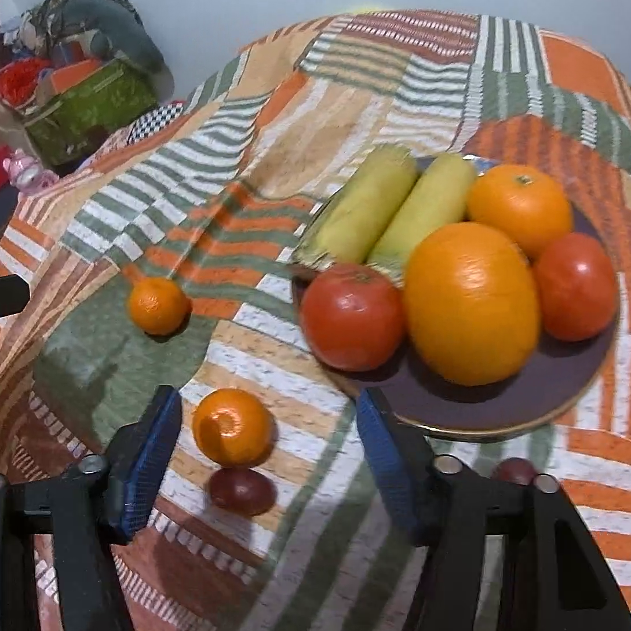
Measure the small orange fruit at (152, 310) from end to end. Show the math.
Real size ≈ 3.6 cm
Edges: (140, 328), (174, 282)
Size in the image = √((174 - 140)² + (328 - 282)²) = 57 px
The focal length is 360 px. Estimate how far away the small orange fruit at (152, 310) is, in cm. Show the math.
Depth = focal length · real size / size in the image = 360 · 3.6 / 57 = 22.7 cm
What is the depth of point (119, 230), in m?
0.294
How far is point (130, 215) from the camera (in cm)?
29.7
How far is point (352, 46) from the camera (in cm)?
34.2
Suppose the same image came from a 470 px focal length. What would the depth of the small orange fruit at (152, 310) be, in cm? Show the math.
Depth = focal length · real size / size in the image = 470 · 3.6 / 57 = 29.7 cm
